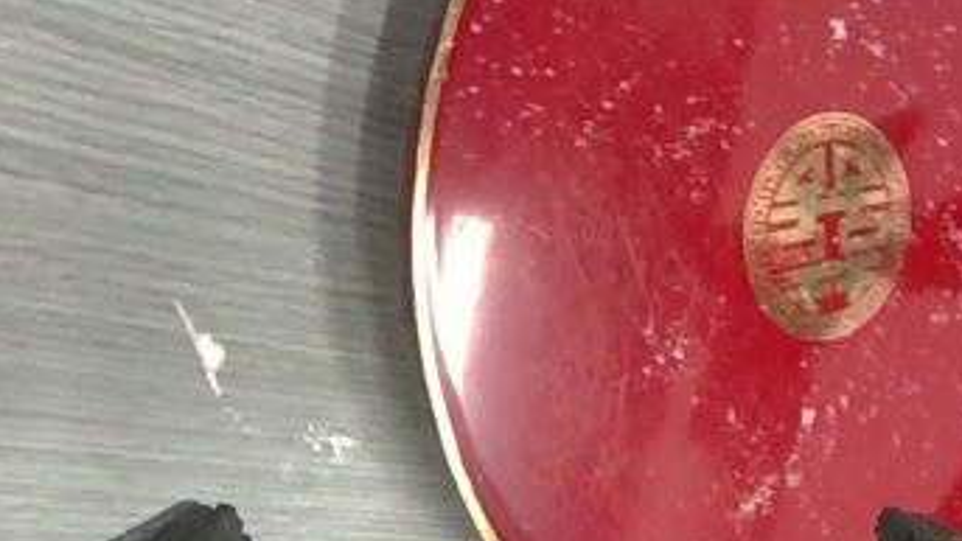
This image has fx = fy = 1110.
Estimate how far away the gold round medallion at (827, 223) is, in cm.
34.2
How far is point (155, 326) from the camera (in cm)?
24.5
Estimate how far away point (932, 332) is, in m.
0.378
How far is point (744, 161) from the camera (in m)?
0.320
